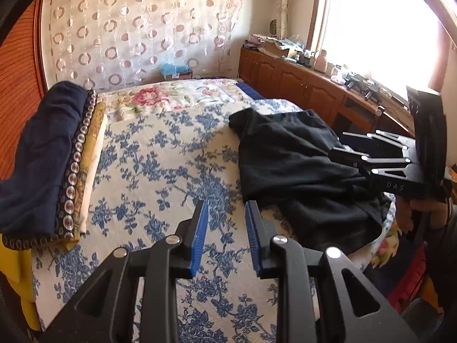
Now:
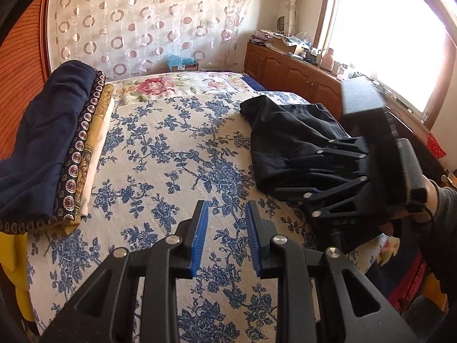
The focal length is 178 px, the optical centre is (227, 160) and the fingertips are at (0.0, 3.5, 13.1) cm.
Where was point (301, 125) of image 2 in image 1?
[288, 136]
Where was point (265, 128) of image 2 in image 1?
[252, 141]
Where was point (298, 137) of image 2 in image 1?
[286, 148]
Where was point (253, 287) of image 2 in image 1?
[239, 297]
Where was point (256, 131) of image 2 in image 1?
[243, 145]
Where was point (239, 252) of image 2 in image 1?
[225, 265]
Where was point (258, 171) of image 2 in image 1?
[245, 184]
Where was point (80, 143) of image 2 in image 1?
[75, 165]
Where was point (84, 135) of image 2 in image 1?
[79, 157]
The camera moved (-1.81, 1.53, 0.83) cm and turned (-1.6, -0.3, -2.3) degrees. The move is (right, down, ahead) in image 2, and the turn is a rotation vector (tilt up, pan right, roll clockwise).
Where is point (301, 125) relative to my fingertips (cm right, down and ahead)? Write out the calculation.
In image 1: (288, 136)
Lens distortion: too large to triangulate
Estimated depth: about 28.5 cm
Right of the camera: about 12.7 cm
Down from the camera: about -6.1 cm
Offset = (right, down, depth) - fingertips = (12.7, -6.1, 28.5) - (0.0, 3.5, 13.1) = (12.7, -9.6, 15.4) cm
Between the fingers? no
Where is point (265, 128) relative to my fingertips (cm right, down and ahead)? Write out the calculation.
In image 1: (252, 141)
Lens distortion: too large to triangulate
Estimated depth: about 29.7 cm
Right of the camera: about 6.5 cm
Down from the camera: about -5.6 cm
Offset = (right, down, depth) - fingertips = (6.5, -5.6, 29.7) - (0.0, 3.5, 13.1) = (6.5, -9.1, 16.6) cm
Between the fingers? no
